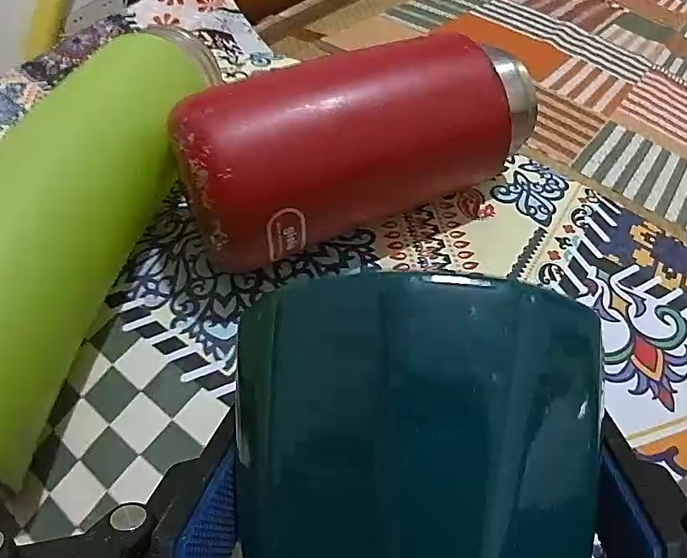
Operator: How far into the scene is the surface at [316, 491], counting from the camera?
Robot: Seen from the camera, the surface at [316, 491] lies at a depth of 7.4 centimetres.
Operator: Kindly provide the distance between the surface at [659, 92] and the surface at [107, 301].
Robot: The straight-line distance between the surface at [659, 92] and the surface at [107, 301] is 71.0 centimetres.
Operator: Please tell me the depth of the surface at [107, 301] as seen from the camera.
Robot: The camera sees the surface at [107, 301] at a depth of 17.1 centimetres.
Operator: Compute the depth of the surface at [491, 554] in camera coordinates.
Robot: The surface at [491, 554] lies at roughly 6.7 centimetres from the camera.
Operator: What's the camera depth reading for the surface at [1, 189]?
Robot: The surface at [1, 189] sits 12.3 centimetres from the camera.
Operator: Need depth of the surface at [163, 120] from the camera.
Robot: The depth of the surface at [163, 120] is 16.8 centimetres.
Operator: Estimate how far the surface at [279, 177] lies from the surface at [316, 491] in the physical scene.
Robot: Between the surface at [316, 491] and the surface at [279, 177], the distance is 9.3 centimetres.
